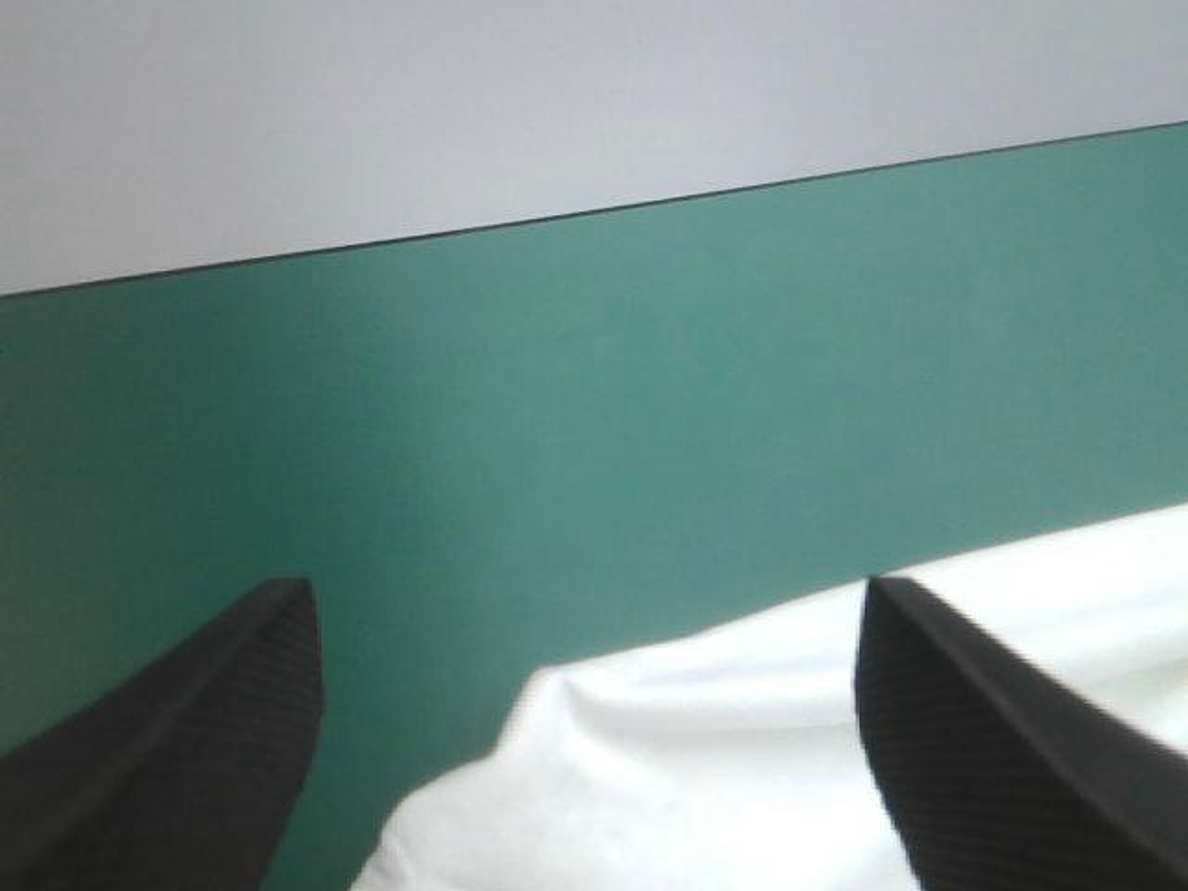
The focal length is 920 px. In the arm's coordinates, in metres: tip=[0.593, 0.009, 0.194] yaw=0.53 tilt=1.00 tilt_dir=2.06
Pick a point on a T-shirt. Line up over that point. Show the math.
T-shirt: at (780, 761)
Where the gripper would land: (565, 846)
Gap right in the picture ~ 0.056 m
Gap up in the picture ~ 0.019 m
Picture right, in the arm's axes = (cos(yaw), sin(yaw)) = (cos(0.53), sin(0.53)) = (0.863, 0.506)
Picture up, in the arm's axes = (-sin(yaw), cos(yaw)) = (-0.506, 0.863)
Move = gap right * picture right + gap up * picture up = 0.056 * (0.863, 0.506) + 0.019 * (-0.506, 0.863) = (0.039, 0.045) m
Goal = tip + move = (0.593, 0.009) + (0.039, 0.045) = (0.632, 0.054) m
Distance to move = sqrt(0.039**2 + 0.045**2) = 0.060 m
Lined up before the move (within 0.02 m)? 0.060 >= 0.02, so no
